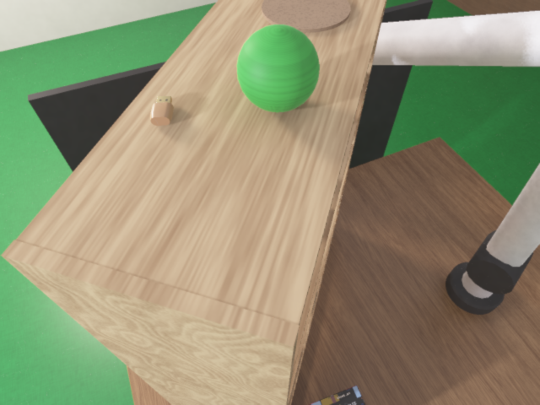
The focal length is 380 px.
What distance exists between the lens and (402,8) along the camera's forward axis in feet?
3.10

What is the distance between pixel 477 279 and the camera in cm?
70.3

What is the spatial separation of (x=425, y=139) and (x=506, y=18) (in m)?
1.62

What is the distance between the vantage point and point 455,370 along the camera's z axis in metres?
0.70

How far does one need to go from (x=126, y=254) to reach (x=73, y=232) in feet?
0.14

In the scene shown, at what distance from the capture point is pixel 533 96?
219.9 cm

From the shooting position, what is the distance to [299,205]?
26.4 cm

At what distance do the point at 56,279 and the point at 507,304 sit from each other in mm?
843

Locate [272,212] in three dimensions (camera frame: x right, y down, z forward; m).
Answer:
(0.001, 0.007, 0.260)

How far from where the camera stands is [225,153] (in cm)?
29.6

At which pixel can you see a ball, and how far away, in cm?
[278,68], 27.4 cm

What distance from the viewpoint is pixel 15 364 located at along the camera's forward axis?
1.32 meters

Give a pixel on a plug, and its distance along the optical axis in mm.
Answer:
[162,111], 311 mm

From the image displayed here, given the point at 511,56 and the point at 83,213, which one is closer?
the point at 83,213

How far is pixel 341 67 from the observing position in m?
0.37

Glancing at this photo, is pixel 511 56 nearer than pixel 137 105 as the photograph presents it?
No

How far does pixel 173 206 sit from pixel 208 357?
118 millimetres

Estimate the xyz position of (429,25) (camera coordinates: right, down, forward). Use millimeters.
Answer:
(219, -244, 522)
